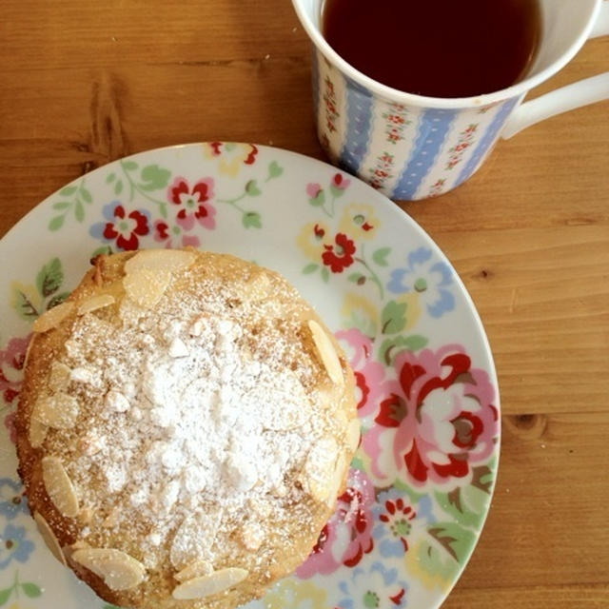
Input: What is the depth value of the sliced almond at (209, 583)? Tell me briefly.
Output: Depth: 316 mm.
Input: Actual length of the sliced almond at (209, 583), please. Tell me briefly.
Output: 21 mm, roughly.
